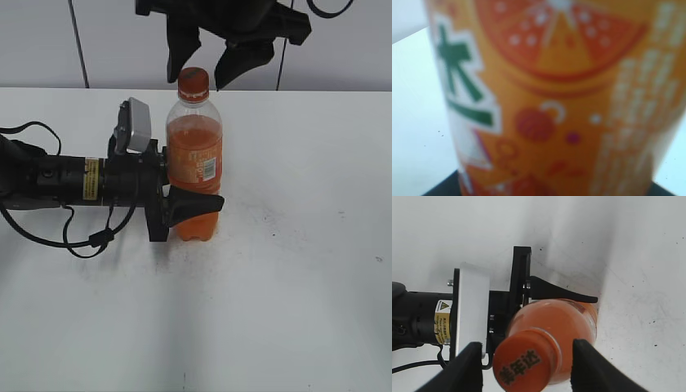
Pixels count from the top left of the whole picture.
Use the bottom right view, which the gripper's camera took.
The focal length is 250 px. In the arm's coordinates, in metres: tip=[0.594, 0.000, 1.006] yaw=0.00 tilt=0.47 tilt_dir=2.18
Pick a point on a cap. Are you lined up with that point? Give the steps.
Cap: pixel (522, 365)
Where the gripper would land: (527, 360)
Gap right in the picture ~ 0.001 m
Gap up in the picture ~ 0.001 m
Picture right, in the arm's axes = (cos(yaw), sin(yaw)) = (cos(0.00), sin(0.00)) = (1.000, 0.000)
Picture up, in the arm's axes = (-sin(yaw), cos(yaw)) = (0.000, 1.000)
Move = gap right * picture right + gap up * picture up = 0.001 * (1.000, 0.000) + 0.001 * (0.000, 1.000) = (0.001, 0.001) m
Goal = tip + move = (0.594, 0.000) + (0.001, 0.001) = (0.595, 0.001) m
Length of the move = sqrt(0.001**2 + 0.001**2) = 0.001 m
Lined up (within 0.02 m)? 0.001 < 0.02, so yes
